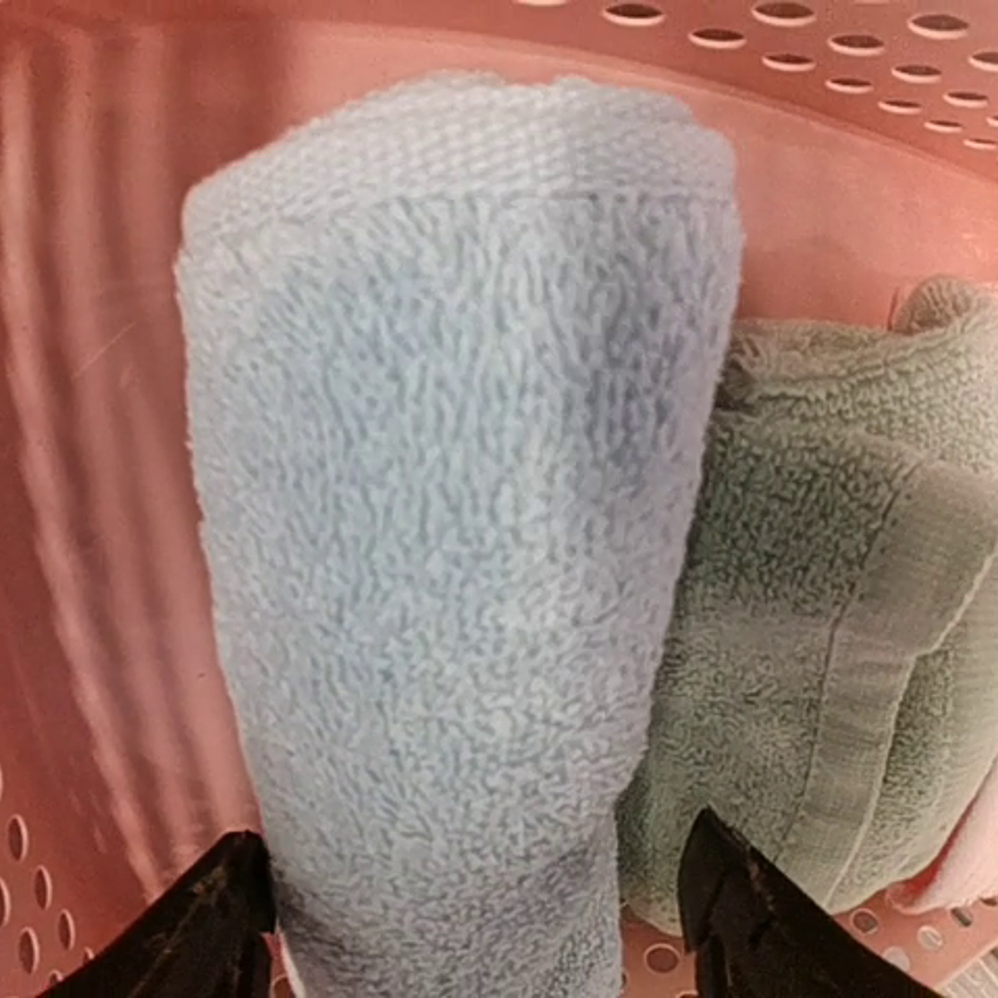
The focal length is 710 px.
After a pan to centre the pink basket near column 5, row 597 that stops halfway, on which side of centre does the pink basket near column 5, row 597 remain, right or left? left
To slide the pink basket near column 5, row 597 toward the centre of the photo, which side of it should you push on, left or right? left
